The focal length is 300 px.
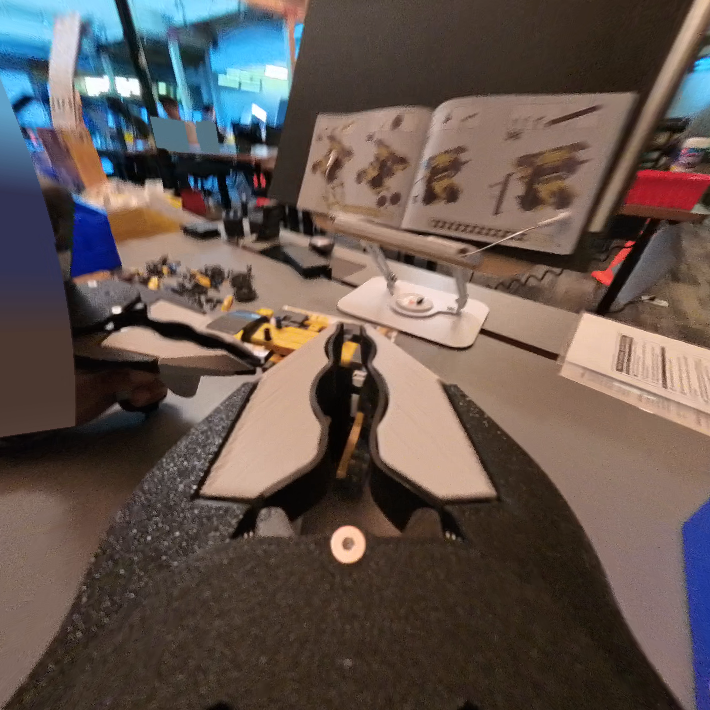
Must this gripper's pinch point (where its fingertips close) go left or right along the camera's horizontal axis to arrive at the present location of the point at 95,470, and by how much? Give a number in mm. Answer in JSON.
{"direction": "left", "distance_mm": 220}

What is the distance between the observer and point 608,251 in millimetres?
3225

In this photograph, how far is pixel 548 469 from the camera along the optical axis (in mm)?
272

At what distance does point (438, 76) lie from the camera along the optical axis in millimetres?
322

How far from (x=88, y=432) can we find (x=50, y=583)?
0.130 m

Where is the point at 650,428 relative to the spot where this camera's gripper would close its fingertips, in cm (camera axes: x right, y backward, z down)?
(31.2, -16.2, 9.2)

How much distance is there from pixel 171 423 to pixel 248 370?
130mm

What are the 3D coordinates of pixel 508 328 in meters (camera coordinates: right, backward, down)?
(0.240, -0.466, -0.041)

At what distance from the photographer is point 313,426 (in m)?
0.080

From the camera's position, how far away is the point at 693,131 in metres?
3.657

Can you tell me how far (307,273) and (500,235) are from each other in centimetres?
37.4

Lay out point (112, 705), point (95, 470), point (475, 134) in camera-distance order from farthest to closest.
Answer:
point (475, 134) → point (95, 470) → point (112, 705)

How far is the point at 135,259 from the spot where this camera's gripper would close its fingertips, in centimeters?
69.5

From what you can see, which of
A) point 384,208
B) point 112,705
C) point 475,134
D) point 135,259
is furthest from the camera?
point 135,259

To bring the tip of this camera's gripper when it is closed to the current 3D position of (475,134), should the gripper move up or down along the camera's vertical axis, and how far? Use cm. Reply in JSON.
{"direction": "up", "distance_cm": 20.7}

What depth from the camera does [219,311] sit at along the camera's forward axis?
47.1 centimetres

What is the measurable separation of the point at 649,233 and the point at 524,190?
5.356ft

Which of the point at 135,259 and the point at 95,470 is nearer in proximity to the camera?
the point at 95,470

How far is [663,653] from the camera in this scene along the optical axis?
17.7 cm

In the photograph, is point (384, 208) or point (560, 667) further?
point (384, 208)

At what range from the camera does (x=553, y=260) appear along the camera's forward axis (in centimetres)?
28.7

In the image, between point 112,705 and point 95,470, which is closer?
point 112,705

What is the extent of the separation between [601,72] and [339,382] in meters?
0.337

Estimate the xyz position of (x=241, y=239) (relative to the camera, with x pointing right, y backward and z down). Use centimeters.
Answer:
(-29.2, -76.6, -29.6)

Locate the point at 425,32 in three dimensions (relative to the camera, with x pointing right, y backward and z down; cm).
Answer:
(7.8, -32.6, -35.3)

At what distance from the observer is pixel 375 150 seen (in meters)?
0.373
